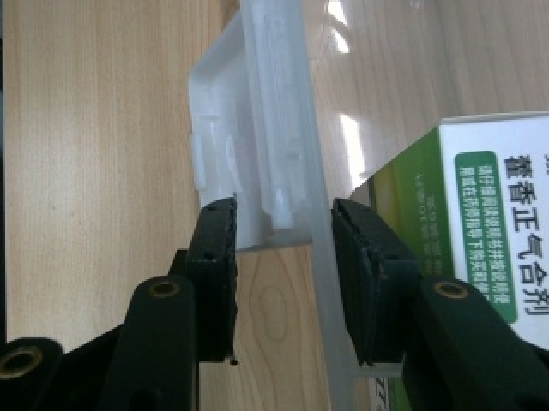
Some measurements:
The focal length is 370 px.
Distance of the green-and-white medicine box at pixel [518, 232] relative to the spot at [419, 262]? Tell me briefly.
It's about 2.0 centimeters.
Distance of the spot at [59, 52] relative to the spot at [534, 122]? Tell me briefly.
It's about 21.0 centimeters.
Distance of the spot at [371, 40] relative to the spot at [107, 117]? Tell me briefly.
It's about 14.0 centimeters.
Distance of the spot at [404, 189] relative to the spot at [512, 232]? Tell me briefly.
It's about 3.2 centimeters.
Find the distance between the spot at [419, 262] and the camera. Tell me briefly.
The spot at [419, 262] sits about 8.5 centimeters away.
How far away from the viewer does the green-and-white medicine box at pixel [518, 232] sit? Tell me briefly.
It's 8.0 centimeters away.
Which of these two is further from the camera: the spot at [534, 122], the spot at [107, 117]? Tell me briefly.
My answer is the spot at [107, 117].
